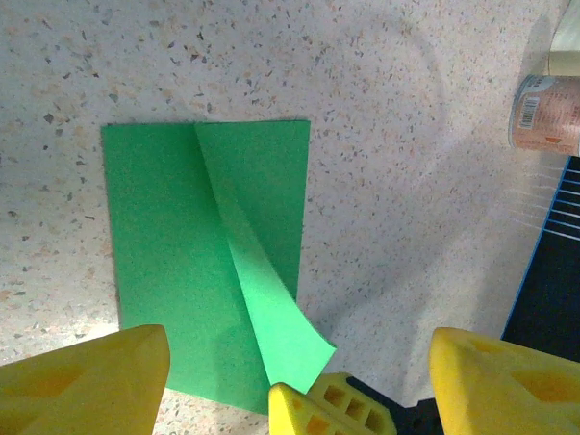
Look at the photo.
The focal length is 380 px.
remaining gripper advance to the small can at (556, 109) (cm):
28.1
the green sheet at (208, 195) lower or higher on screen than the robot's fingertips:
higher
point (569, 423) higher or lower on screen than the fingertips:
lower
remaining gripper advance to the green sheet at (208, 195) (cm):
6.9
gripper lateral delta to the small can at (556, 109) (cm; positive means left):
-23.6
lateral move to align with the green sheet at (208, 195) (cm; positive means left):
+3.6
